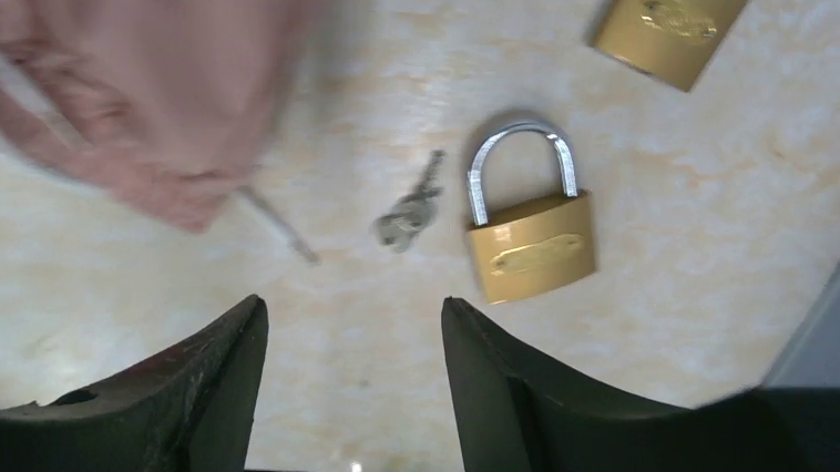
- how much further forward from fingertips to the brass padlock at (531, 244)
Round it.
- Along the tool axis, the brass padlock at (531, 244) sits beyond the tool tip by 8 cm.
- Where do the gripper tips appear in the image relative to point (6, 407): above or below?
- The gripper tips appear above point (6, 407) in the image.
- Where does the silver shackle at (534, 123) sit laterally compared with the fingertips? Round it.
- To be in line with the silver shackle at (534, 123), the fingertips should slide 9 cm right.
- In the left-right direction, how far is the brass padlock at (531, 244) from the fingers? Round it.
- Laterally, the brass padlock at (531, 244) lies away from the gripper tips by 9 cm right.
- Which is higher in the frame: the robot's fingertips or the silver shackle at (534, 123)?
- In the frame, the silver shackle at (534, 123) appears higher than the robot's fingertips.
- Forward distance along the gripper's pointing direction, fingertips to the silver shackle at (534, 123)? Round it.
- The axial distance from the jaws to the silver shackle at (534, 123) is 12 cm.
